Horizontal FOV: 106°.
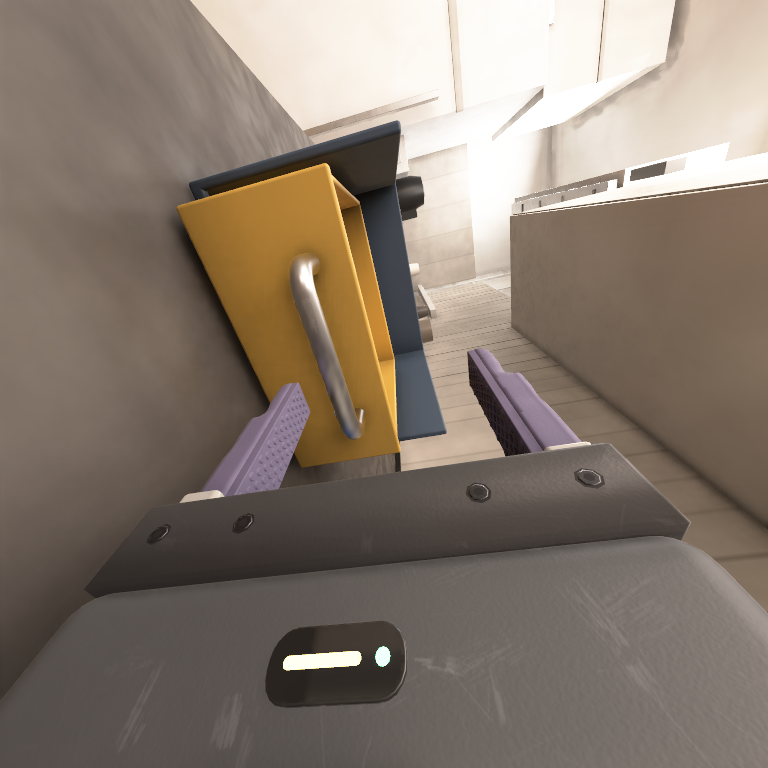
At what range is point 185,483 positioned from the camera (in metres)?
0.131

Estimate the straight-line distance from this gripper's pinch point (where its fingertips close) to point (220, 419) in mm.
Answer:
95

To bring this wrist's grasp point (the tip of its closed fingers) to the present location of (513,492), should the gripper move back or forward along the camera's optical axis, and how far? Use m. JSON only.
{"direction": "back", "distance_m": 0.098}

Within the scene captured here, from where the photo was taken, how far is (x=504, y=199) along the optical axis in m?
2.806

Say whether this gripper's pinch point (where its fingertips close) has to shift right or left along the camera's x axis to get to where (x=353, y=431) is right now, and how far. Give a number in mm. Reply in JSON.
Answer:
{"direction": "left", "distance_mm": 19}

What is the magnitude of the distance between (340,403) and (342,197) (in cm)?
16.6

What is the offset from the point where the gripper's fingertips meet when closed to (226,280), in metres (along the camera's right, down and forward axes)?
(-0.091, -0.059, 0.012)

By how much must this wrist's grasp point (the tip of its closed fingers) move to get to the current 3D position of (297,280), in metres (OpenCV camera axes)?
(-0.041, -0.049, -0.018)

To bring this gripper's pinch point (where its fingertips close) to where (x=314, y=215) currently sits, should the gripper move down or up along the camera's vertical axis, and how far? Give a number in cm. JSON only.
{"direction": "up", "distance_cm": 8.7}

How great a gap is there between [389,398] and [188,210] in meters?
0.207

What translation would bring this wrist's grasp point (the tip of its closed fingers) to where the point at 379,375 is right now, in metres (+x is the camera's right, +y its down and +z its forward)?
(-0.003, -0.005, 0.039)

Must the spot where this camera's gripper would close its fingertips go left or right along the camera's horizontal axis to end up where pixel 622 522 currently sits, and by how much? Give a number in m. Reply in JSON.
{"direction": "right", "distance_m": 0.039}

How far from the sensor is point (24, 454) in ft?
0.266

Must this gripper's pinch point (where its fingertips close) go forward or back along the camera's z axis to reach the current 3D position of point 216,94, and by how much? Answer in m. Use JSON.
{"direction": "forward", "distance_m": 0.071}

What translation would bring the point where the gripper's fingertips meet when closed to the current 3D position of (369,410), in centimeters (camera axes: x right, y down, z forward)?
(-1.0, 2.0, 5.2)

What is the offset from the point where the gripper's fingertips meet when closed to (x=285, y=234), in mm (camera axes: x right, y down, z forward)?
(-53, -80, 0)

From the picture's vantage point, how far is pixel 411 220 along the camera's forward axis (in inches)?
100.94

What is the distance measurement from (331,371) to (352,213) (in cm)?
22.5

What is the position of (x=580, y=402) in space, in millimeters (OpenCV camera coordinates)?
(603, 57, 874)

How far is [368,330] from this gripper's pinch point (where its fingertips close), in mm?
42
